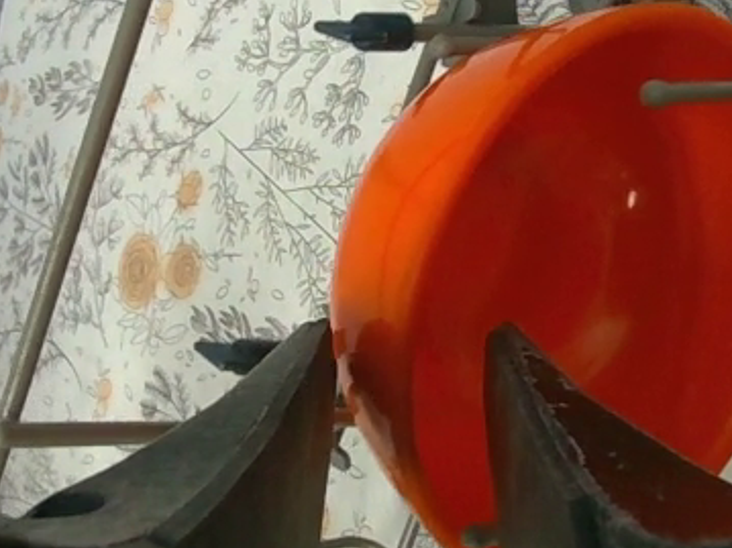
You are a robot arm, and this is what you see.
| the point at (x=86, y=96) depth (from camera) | 52 cm. |
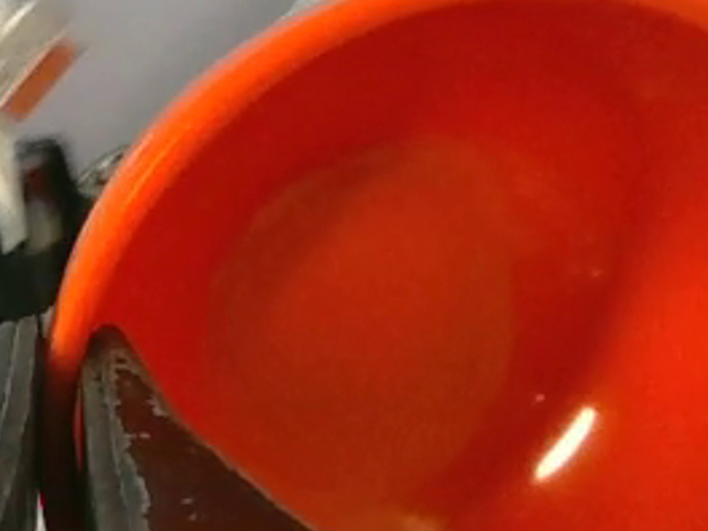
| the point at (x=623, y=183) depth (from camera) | 18 cm. |
